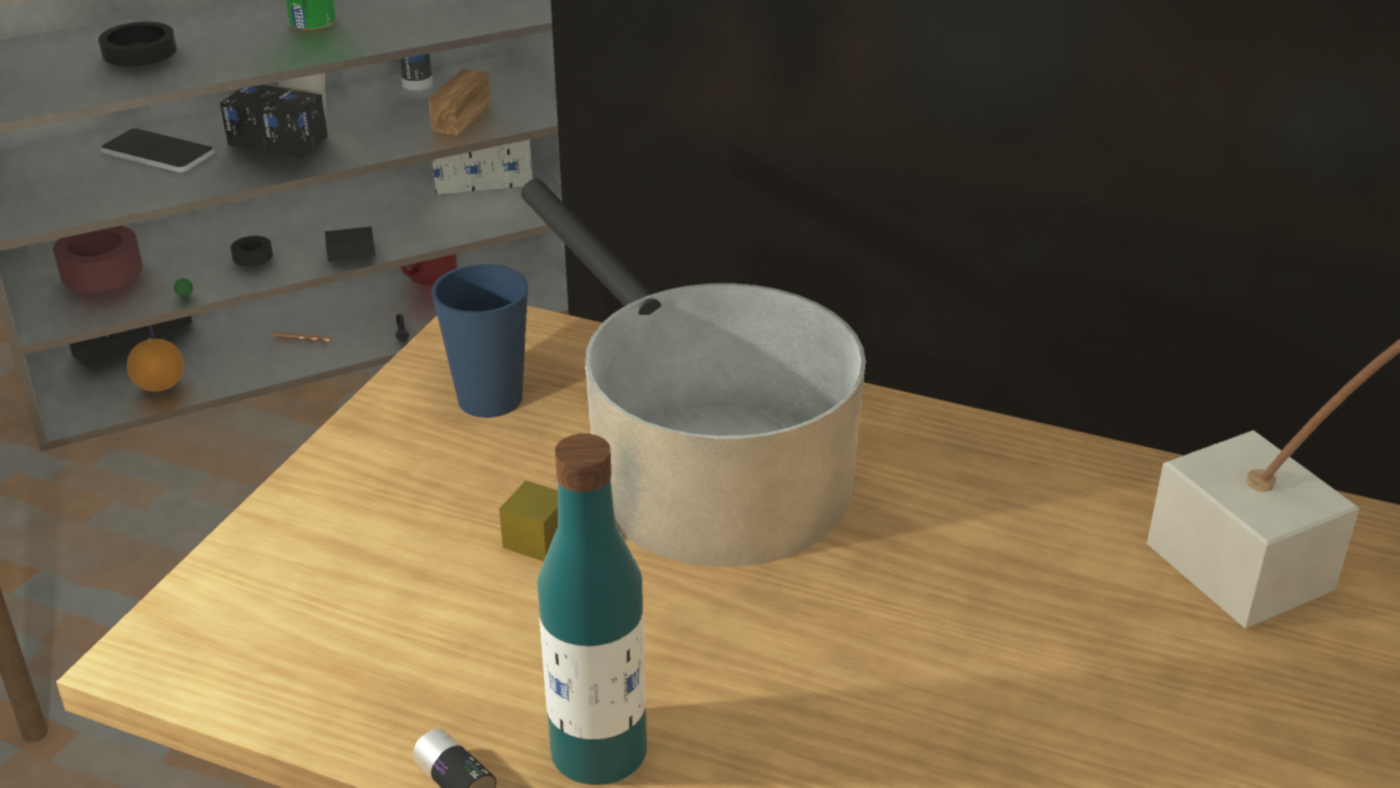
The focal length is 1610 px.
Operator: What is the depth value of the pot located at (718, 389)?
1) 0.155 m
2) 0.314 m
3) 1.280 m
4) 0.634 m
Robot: 3) 1.280 m
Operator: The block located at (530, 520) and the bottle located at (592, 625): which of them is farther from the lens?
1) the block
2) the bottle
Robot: 1) the block
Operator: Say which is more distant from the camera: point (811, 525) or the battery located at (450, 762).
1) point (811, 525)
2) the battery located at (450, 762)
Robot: 1) point (811, 525)
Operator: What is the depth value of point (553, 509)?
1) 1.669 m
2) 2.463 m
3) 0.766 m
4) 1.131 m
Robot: 4) 1.131 m
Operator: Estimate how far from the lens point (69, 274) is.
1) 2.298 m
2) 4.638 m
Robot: 1) 2.298 m
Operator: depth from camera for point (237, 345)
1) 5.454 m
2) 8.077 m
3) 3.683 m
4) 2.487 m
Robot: 4) 2.487 m
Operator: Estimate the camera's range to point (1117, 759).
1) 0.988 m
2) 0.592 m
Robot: 1) 0.988 m
